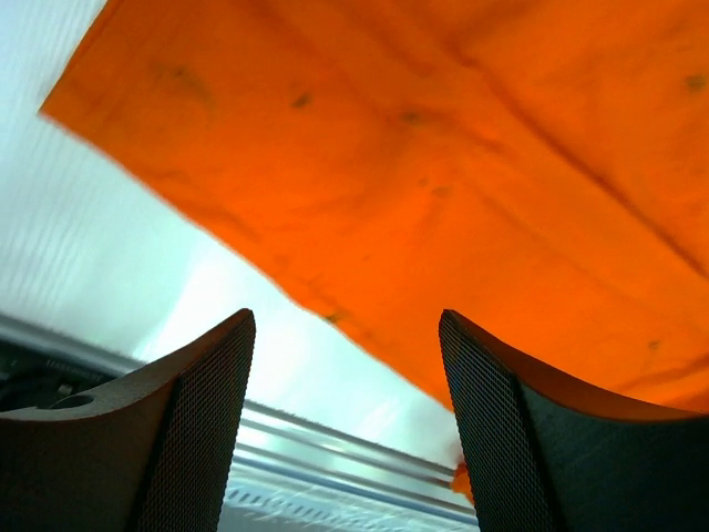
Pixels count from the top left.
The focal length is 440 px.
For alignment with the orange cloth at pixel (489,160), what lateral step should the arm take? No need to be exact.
For the orange cloth at pixel (489,160): 7 cm right.
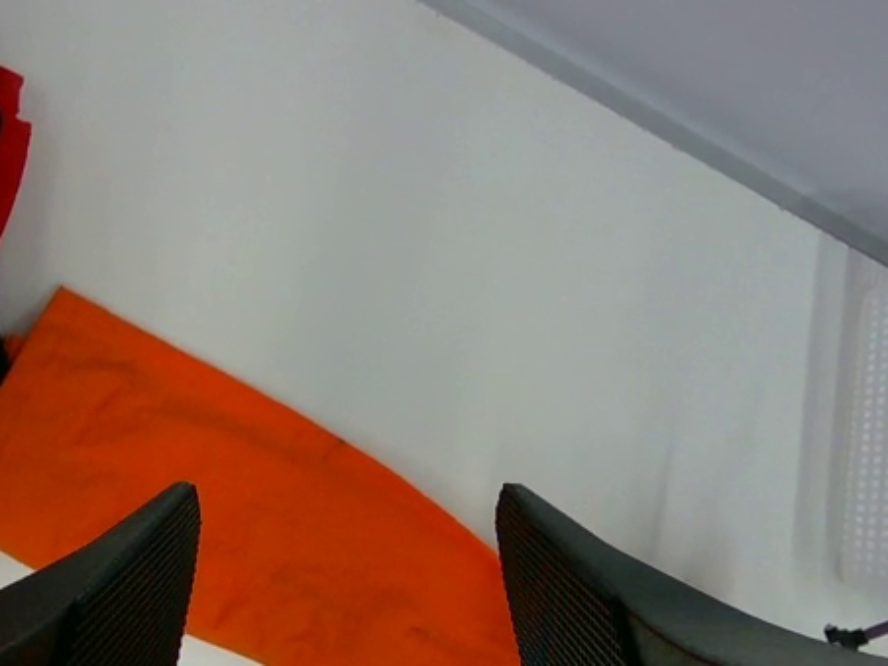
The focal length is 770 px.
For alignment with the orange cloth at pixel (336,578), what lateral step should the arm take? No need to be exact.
For the orange cloth at pixel (336,578): 1 cm left.
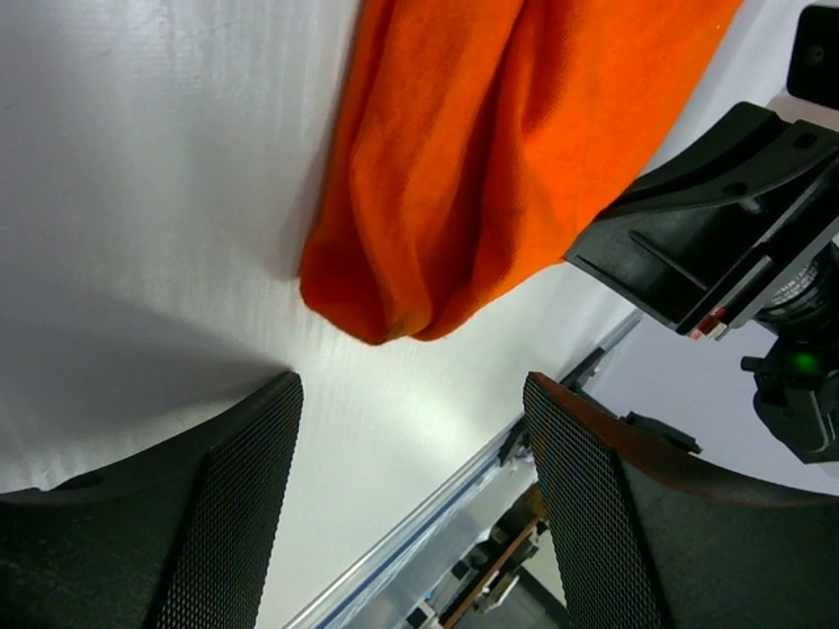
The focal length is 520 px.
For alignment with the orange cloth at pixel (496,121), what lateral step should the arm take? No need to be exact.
For the orange cloth at pixel (496,121): 2 cm right.
